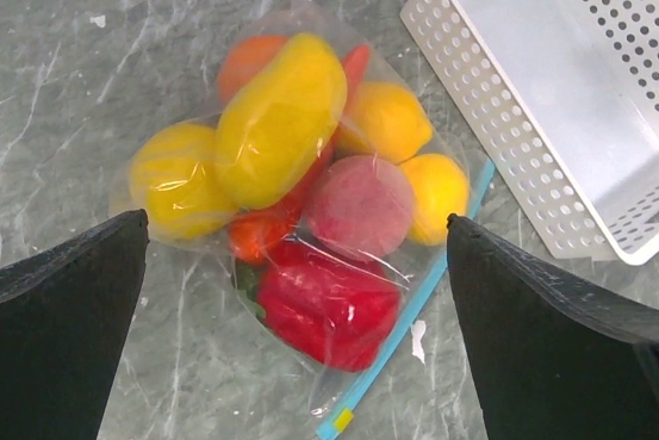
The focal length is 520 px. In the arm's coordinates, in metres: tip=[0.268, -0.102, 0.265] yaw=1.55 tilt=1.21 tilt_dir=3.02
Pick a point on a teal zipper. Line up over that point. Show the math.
Teal zipper: at (344, 415)
Spot straight below the gripper: (215, 287)
Error right in the image ≈ 0.089 m
Error up in the image ≈ -0.084 m
Image right, in the arm's axes = (cos(yaw), sin(yaw)) = (cos(1.55), sin(1.55)) = (0.021, 1.000)
Image up, in the arm's axes = (-sin(yaw), cos(yaw)) = (-1.000, 0.021)
Move = error right × image right + error up × image up = 0.089 × (0.021, 1.000) + (-0.084) × (-1.000, 0.021) = (0.086, 0.087) m
Target = tip + move = (0.268, -0.102) + (0.086, 0.087) = (0.354, -0.015) m
Distance to move = √(0.086² + 0.087²) = 0.122 m
Lined up before moving (within 0.02 m)? 0.122 ≥ 0.02, so no
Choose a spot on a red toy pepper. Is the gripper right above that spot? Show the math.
Red toy pepper: at (330, 302)
Spot straight below the gripper: (215, 287)
Error right in the image ≈ 0.067 m
Error up in the image ≈ -0.013 m
Image right, in the arm's axes = (cos(yaw), sin(yaw)) = (cos(1.55), sin(1.55)) = (0.021, 1.000)
Image up, in the arm's axes = (-sin(yaw), cos(yaw)) = (-1.000, 0.021)
Move = error right × image right + error up × image up = 0.067 × (0.021, 1.000) + (-0.013) × (-1.000, 0.021) = (0.014, 0.067) m
Target = tip + move = (0.268, -0.102) + (0.014, 0.067) = (0.282, -0.035) m
Distance to move = √(0.014² + 0.067²) = 0.068 m
Lined up (within 0.02 m)? 0.068 ≥ 0.02, so no
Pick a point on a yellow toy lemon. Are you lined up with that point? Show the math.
Yellow toy lemon: at (435, 177)
Spot straight below the gripper: (215, 287)
Error right in the image ≈ 0.148 m
Error up in the image ≈ 0.079 m
Image right, in the arm's axes = (cos(yaw), sin(yaw)) = (cos(1.55), sin(1.55)) = (0.021, 1.000)
Image up, in the arm's axes = (-sin(yaw), cos(yaw)) = (-1.000, 0.021)
Move = error right × image right + error up × image up = 0.148 × (0.021, 1.000) + 0.079 × (-1.000, 0.021) = (-0.076, 0.150) m
Target = tip + move = (0.268, -0.102) + (-0.076, 0.150) = (0.192, 0.048) m
Distance to move = √((-0.076)² + 0.150²) = 0.168 m
Lined up (within 0.02 m)? 0.168 ≥ 0.02, so no
